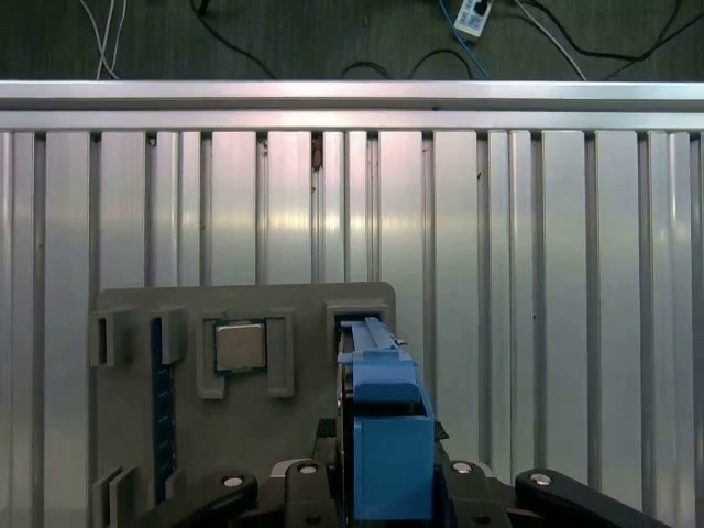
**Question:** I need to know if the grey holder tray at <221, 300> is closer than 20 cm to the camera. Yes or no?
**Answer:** no

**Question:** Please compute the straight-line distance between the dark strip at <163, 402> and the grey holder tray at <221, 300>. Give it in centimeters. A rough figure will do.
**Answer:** 8 cm

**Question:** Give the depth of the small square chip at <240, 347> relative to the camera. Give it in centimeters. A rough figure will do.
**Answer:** 29 cm

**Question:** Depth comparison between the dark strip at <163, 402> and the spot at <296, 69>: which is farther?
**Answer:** the spot at <296, 69>

